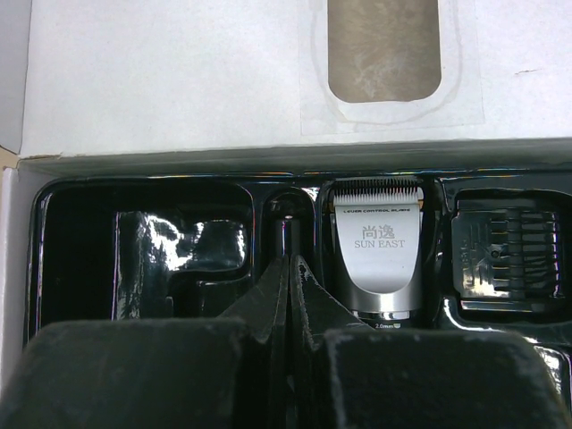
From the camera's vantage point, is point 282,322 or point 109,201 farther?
point 109,201

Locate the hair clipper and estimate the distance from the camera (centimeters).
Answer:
(377, 250), 15.4 centimeters

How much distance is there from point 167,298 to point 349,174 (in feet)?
0.400

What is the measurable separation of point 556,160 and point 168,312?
199 millimetres

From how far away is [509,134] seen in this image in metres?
0.134

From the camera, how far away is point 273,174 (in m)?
0.155

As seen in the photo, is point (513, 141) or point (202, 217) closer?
point (513, 141)

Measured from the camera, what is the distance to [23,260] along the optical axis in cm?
16.2

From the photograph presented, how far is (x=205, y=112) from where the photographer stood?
5.86 inches

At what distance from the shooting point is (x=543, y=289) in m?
0.142

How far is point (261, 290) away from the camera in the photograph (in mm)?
102

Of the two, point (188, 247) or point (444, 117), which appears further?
point (188, 247)

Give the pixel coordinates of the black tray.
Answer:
[80, 250]

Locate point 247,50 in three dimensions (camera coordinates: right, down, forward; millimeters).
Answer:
(-19, -72, 148)

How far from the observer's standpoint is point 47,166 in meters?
0.163

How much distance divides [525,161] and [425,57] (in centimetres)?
9.2

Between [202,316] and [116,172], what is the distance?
0.086 metres

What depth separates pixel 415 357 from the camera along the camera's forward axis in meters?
0.032

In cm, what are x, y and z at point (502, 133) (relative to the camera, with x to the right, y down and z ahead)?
(8.1, -3.3, 13.4)
